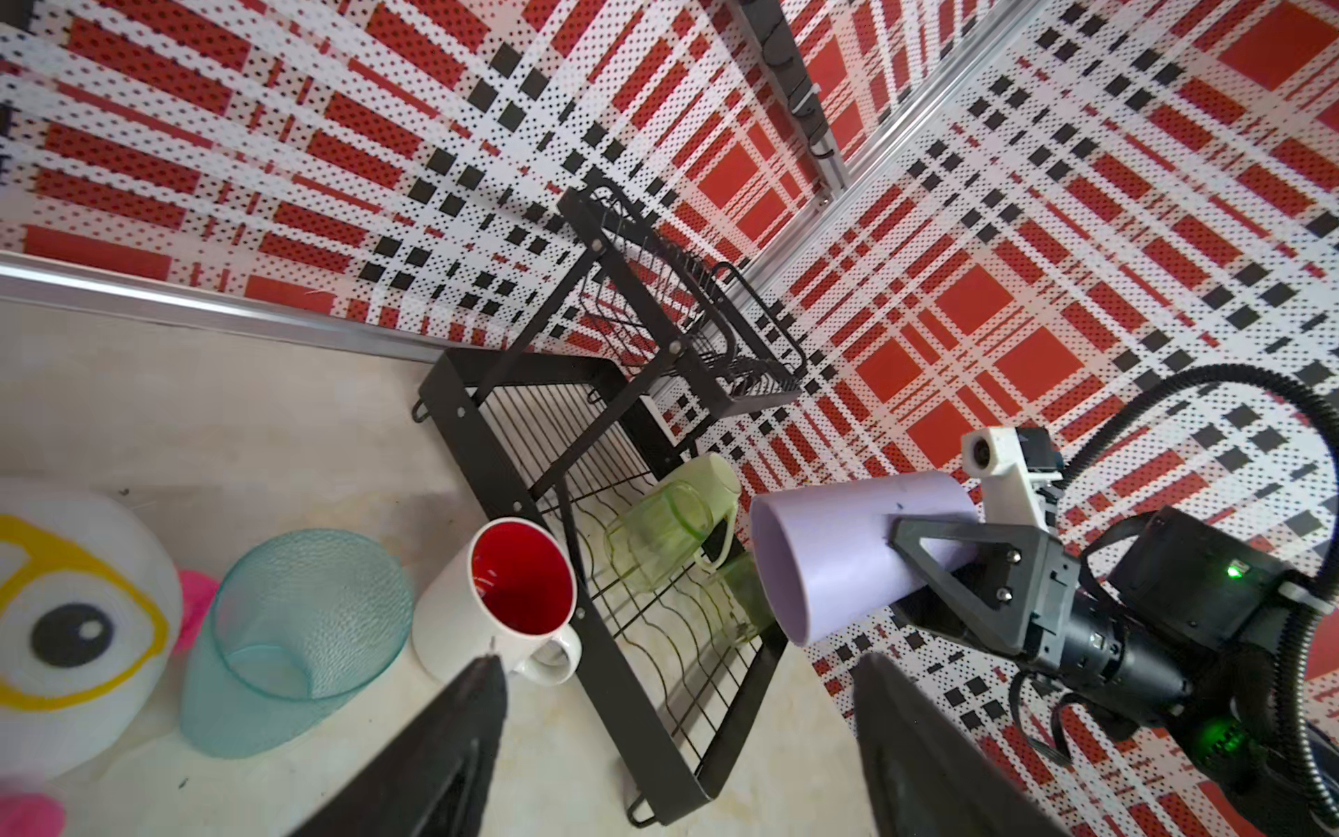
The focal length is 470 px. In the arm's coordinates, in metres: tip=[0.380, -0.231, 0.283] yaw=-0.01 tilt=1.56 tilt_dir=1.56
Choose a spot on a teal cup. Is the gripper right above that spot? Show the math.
Teal cup: pixel (290, 631)
Spot straight below the gripper: below the image
Offset right in the image ≈ -0.074 m
Offset up in the image ≈ 0.121 m
Image right, in the arm's axes = (cos(yaw), sin(yaw)) = (cos(-0.01), sin(-0.01)) = (1.000, -0.010)
Image up, in the arm's axes = (-sin(yaw), cos(yaw)) = (0.010, 1.000)
Move = offset right · image right + offset up · image up = -0.074 · (1.000, -0.010) + 0.121 · (0.010, 1.000) = (-0.073, 0.122) m
Goal = tip + move = (0.380, -0.231) + (-0.073, 0.122) = (0.307, -0.109) m
Distance to move = √((-0.073)² + 0.122²) = 0.142 m
Lined up (within 0.02 m)? 0.142 ≥ 0.02, so no
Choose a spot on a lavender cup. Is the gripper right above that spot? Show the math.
Lavender cup: pixel (833, 559)
Spot straight below the gripper: below the image
Offset right in the image ≈ 0.134 m
Offset up in the image ≈ 0.139 m
Image right, in the arm's axes = (cos(yaw), sin(yaw)) = (cos(-0.01), sin(-0.01)) = (1.000, -0.010)
Image up, in the arm's axes = (-sin(yaw), cos(yaw)) = (0.010, 1.000)
Move = offset right · image right + offset up · image up = 0.134 · (1.000, -0.010) + 0.139 · (0.010, 1.000) = (0.135, 0.138) m
Goal = tip + move = (0.380, -0.231) + (0.135, 0.138) = (0.515, -0.093) m
Distance to move = √(0.135² + 0.138²) = 0.193 m
Lined up (within 0.02 m)? 0.193 ≥ 0.02, so no
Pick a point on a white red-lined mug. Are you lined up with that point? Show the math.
White red-lined mug: pixel (463, 623)
Spot straight below the gripper: below the image
Offset right in the image ≈ 0.003 m
Offset up in the image ≈ 0.143 m
Image right, in the arm's axes = (cos(yaw), sin(yaw)) = (cos(-0.01), sin(-0.01)) = (1.000, -0.010)
Image up, in the arm's axes = (-sin(yaw), cos(yaw)) = (0.010, 1.000)
Move = offset right · image right + offset up · image up = 0.003 · (1.000, -0.010) + 0.143 · (0.010, 1.000) = (0.004, 0.143) m
Goal = tip + move = (0.380, -0.231) + (0.004, 0.143) = (0.384, -0.088) m
Distance to move = √(0.004² + 0.143²) = 0.143 m
Lined up (within 0.02 m)? 0.143 ≥ 0.02, so no
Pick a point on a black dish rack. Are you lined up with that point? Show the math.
Black dish rack: pixel (615, 696)
Spot straight below the gripper: below the image
Offset right in the image ≈ 0.131 m
Offset up in the image ≈ 0.161 m
Image right, in the arm's axes = (cos(yaw), sin(yaw)) = (cos(-0.01), sin(-0.01)) = (1.000, -0.010)
Image up, in the arm's axes = (-sin(yaw), cos(yaw)) = (0.010, 1.000)
Move = offset right · image right + offset up · image up = 0.131 · (1.000, -0.010) + 0.161 · (0.010, 1.000) = (0.133, 0.160) m
Goal = tip + move = (0.380, -0.231) + (0.133, 0.160) = (0.513, -0.071) m
Distance to move = √(0.133² + 0.160²) = 0.208 m
Lined up (within 0.02 m)? 0.208 ≥ 0.02, so no
